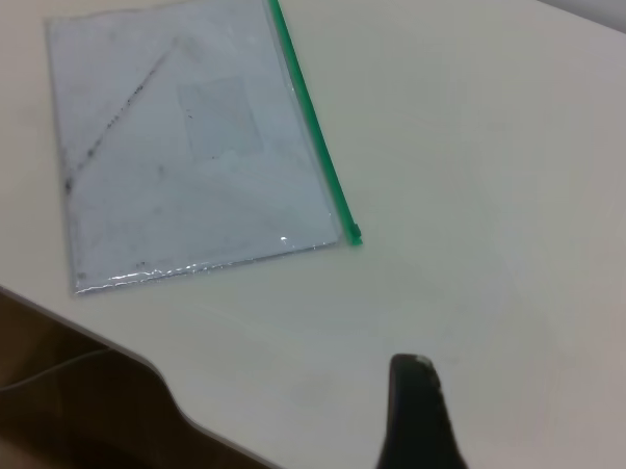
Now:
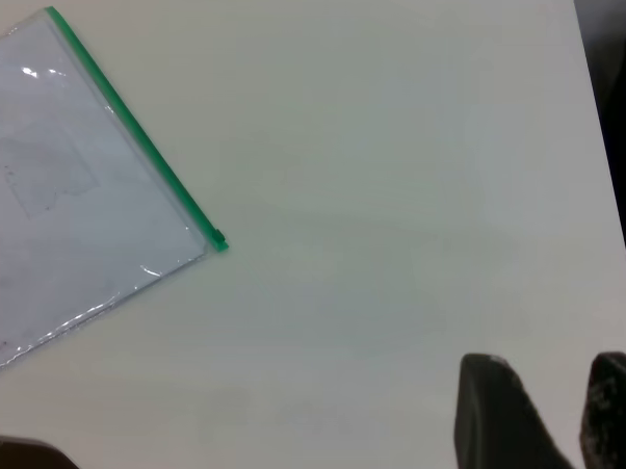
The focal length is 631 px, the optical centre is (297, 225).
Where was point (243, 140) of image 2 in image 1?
[405, 152]
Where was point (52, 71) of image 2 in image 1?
[253, 38]
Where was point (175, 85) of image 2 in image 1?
[357, 82]
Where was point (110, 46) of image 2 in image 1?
[309, 30]
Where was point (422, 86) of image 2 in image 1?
[600, 153]
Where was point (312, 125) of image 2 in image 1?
[476, 157]
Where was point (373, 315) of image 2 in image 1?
[484, 358]
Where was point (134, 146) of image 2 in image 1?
[304, 126]
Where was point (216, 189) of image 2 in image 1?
[367, 189]
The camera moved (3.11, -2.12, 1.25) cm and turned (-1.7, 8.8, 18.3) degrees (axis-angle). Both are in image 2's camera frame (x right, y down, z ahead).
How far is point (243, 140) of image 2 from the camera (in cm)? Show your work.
In image 1: (405, 152)
Lens distortion: small
Without the rotation = (405, 152) rotated by (1.7, -8.8, -18.3) degrees = (278, 119)
Disparity in x = 278 − 243 = 35 px
Pixels from centre = 278 − 297 = -19 px
Depth = (focal length × move right − pixels from centre × move ahead) ÷ disparity = (631 × 3.11 − (-19) × 1.25) ÷ 35 = (1962.41 − (-23.75)) ÷ 35 = 1986.16 ÷ 35 = 56.7 cm
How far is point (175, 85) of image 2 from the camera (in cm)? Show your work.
In image 1: (357, 82)
Lens distortion: small
Without the rotation = (357, 82) rotated by (1.7, -8.8, -18.3) degrees = (210, 66)
Disparity in x = 210 − 175 = 35 px
Pixels from centre = 210 − 297 = -87 px
Depth = (focal length × move right − pixels from centre × move ahead) ÷ disparity = (631 × 3.11 − (-87) × 1.25) ÷ 35 = (1962.41 − (-108.75)) ÷ 35 = 2071.16 ÷ 35 = 59.2 cm
